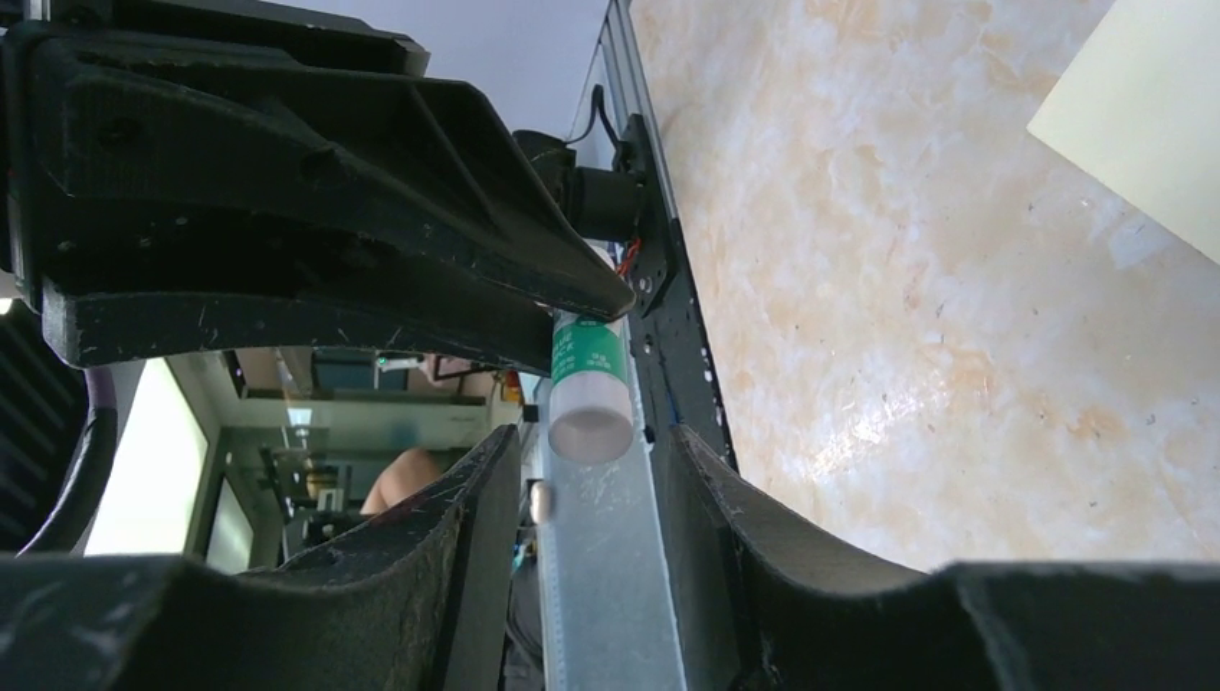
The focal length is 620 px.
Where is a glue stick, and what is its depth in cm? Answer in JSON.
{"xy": [590, 425], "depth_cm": 13.8}
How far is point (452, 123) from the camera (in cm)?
17.2
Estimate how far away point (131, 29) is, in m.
0.119
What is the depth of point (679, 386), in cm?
47.6
